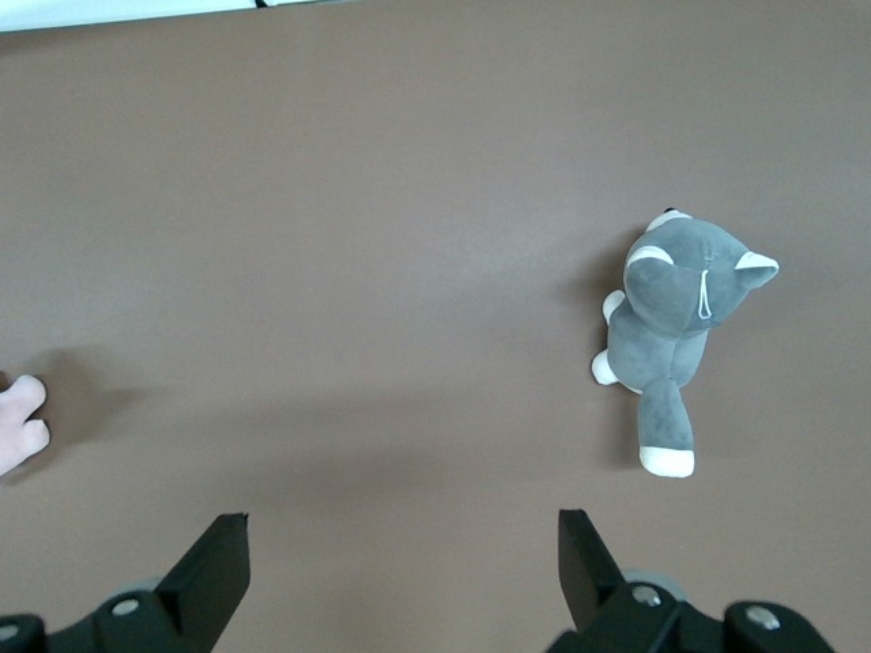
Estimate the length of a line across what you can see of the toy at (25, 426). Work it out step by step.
Real size: about 9.8 cm
Edge pixels: (25, 376), (25, 459)
Size in the image = 459 - 376 = 83 px
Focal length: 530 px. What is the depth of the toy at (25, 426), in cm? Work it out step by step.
Distance = focal length * real size / size in the image = 530 * 9.8 / 83 = 62.6 cm
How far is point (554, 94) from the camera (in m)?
0.62
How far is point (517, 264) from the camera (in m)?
0.63
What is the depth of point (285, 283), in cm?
63.4
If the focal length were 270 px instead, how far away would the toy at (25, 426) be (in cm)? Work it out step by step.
Distance = focal length * real size / size in the image = 270 * 9.8 / 83 = 31.9 cm
